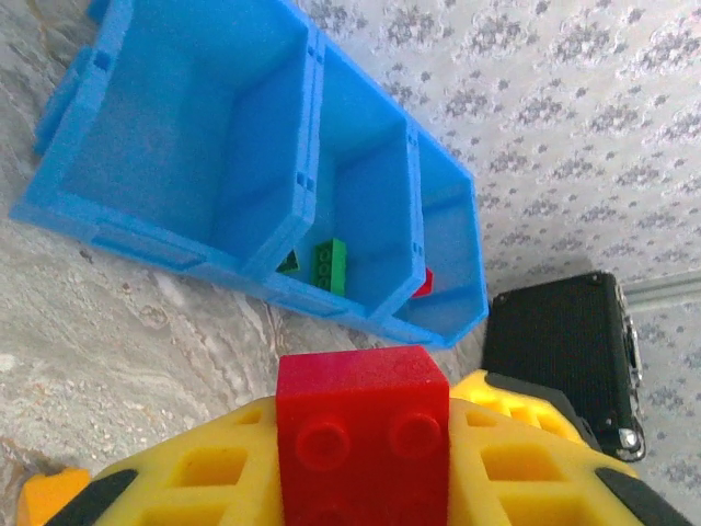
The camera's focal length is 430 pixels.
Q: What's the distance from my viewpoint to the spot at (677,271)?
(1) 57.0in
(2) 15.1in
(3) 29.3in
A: 3
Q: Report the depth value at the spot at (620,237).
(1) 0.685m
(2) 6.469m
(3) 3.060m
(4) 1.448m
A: 1
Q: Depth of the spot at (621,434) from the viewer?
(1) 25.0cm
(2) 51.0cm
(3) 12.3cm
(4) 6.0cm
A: 2
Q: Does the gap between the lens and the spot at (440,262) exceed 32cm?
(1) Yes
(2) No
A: 1
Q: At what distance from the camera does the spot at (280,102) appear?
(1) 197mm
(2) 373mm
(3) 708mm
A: 2
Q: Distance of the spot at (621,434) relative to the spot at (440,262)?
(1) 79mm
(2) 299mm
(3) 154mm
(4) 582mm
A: 2
